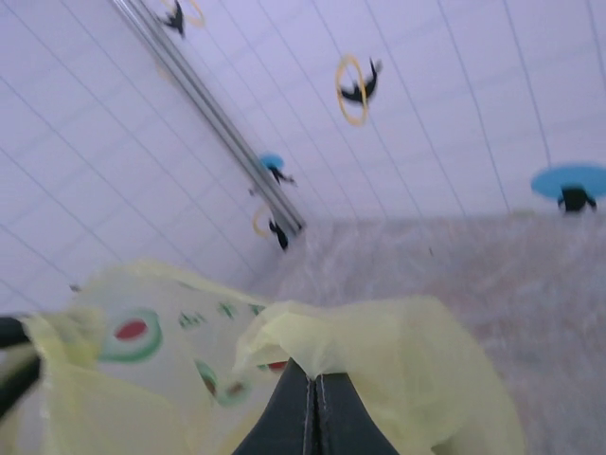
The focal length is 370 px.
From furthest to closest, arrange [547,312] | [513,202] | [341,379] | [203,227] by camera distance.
[203,227] → [513,202] → [547,312] → [341,379]

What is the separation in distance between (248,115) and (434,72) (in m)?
0.388

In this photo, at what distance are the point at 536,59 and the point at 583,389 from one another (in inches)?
12.83

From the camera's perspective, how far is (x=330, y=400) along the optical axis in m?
0.065

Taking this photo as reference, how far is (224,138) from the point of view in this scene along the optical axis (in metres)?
0.783

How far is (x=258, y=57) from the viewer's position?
610 millimetres

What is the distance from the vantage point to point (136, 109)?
0.689 metres

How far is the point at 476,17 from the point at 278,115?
37.4 cm

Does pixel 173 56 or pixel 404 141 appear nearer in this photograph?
pixel 404 141

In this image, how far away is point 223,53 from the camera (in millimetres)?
647

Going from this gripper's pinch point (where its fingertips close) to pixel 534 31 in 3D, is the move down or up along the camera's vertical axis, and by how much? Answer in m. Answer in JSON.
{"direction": "up", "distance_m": 0.234}

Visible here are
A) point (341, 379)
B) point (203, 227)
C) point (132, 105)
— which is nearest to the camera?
point (341, 379)

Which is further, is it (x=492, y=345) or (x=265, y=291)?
(x=265, y=291)

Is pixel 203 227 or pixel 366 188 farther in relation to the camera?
pixel 203 227

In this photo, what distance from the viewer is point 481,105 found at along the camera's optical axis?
457 mm

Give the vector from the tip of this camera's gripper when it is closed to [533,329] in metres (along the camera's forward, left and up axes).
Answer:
(0.284, -0.232, -0.070)

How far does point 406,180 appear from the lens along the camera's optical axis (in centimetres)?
61.8

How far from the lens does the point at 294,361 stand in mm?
81

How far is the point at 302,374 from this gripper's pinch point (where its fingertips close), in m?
0.021

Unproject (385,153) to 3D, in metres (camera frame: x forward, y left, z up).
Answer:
(0.602, -0.129, 0.122)

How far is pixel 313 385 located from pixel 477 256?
482mm

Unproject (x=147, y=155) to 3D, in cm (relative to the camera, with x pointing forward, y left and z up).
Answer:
(70.1, 30.3, 13.7)

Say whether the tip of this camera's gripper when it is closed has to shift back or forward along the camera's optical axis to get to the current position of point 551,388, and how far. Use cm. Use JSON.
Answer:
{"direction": "forward", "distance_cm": 23.5}

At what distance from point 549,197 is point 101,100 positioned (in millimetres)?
732

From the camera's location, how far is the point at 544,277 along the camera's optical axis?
0.417 metres

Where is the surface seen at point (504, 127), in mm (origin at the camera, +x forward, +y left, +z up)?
(460, -247, 126)

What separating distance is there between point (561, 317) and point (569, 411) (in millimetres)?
97
